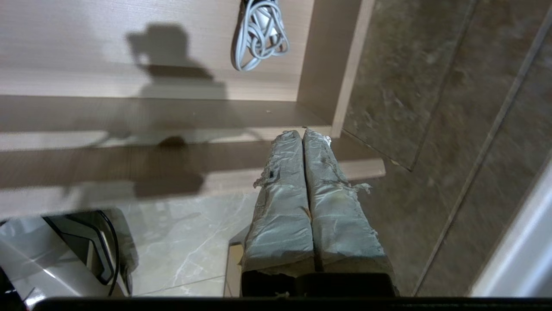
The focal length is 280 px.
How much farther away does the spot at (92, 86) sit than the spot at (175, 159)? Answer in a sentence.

That's about 7.5 cm.

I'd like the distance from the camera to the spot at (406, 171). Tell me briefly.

42.0 cm or so.

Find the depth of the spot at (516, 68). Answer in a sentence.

The camera is 28.0 cm from the spot at (516, 68).

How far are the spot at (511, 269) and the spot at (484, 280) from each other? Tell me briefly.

Around 3.1 cm.

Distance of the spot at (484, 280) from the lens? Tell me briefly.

Maybe 33.3 cm.

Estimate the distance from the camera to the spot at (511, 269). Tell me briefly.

Depth: 32.5 cm.

